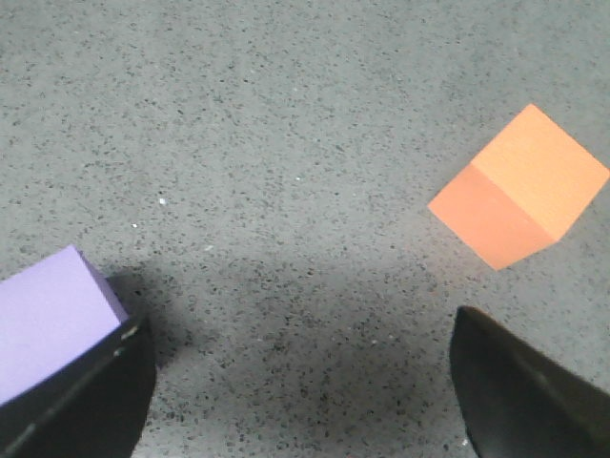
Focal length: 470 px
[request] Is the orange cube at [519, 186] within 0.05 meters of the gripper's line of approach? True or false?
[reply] false
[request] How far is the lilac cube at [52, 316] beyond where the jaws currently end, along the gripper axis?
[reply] 67 millimeters
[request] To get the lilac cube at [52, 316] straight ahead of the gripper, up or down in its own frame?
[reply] down
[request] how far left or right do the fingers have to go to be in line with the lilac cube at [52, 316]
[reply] left 105 millimeters
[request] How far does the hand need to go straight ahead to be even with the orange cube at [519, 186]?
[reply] 142 millimeters
